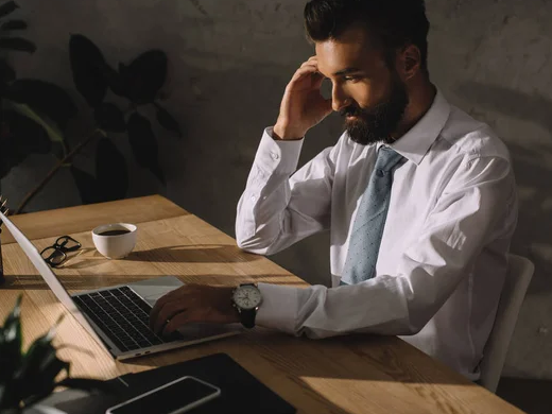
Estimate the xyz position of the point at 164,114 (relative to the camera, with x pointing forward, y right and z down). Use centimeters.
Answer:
(302, -45, -38)

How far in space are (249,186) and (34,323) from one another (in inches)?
29.3

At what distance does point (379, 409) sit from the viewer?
109cm

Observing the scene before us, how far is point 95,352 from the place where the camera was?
1259mm

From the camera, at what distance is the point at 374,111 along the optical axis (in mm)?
1687

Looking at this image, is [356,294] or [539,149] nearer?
[356,294]

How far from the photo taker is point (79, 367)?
1.21m

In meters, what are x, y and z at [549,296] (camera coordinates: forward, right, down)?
(2.70, 0.99, 0.32)

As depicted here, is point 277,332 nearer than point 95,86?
Yes

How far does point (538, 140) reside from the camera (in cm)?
258

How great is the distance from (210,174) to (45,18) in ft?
3.02

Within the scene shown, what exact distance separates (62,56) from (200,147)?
671 mm

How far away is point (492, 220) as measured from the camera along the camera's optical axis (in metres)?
1.49

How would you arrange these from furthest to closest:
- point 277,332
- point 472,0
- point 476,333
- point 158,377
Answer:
point 472,0 > point 476,333 > point 277,332 > point 158,377

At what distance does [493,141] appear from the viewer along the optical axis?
1.60 metres

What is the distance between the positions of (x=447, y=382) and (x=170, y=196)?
2.25 meters

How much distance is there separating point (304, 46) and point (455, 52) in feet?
2.05

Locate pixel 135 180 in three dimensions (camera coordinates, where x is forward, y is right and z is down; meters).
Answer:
(3.25, -0.61, -0.11)

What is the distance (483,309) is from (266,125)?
1639 millimetres

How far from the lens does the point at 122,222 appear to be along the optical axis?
6.56ft

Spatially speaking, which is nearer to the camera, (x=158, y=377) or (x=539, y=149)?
(x=158, y=377)

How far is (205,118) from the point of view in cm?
316

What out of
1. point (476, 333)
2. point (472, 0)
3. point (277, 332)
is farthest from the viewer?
point (472, 0)
